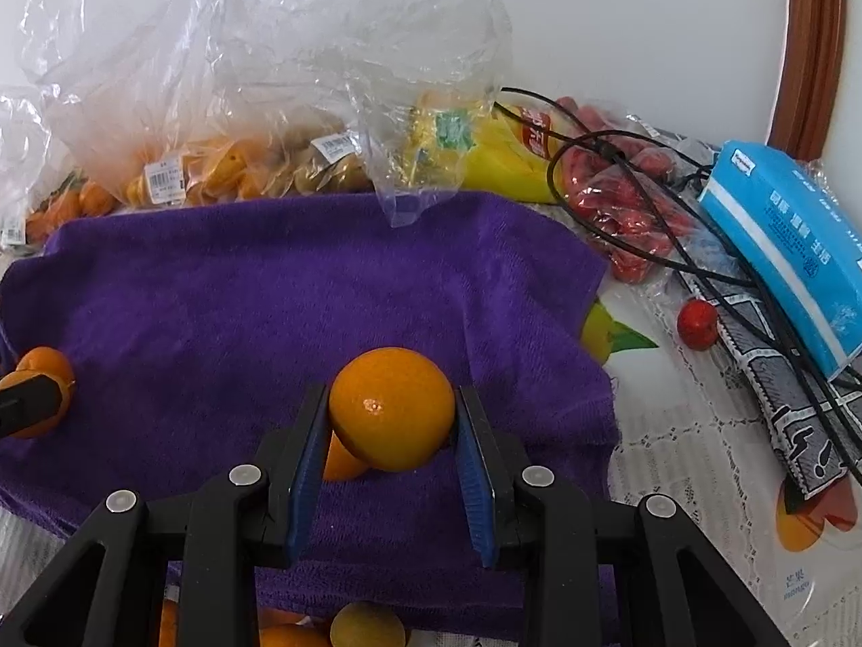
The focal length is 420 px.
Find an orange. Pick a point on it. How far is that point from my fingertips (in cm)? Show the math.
Where the fingertips would meet: pixel (395, 404), depth ≈ 12.9 cm
Orange: pixel (392, 403), depth ≈ 10.1 cm
Forward = object depth - fingertip depth = 10.1 - 12.9 = -2.8 cm
Right of the fingertips ≈ -0.1 cm
Down from the fingertips ≈ -0.8 cm
Total distance = √(forward² + right² + down²) = √((-2.8)² + (-0.1)² + (-0.8)²) = 2.9 cm
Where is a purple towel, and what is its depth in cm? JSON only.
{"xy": [193, 323], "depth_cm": 22.2}
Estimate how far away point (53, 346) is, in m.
0.213
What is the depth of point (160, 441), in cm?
16.6
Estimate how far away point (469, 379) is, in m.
0.181
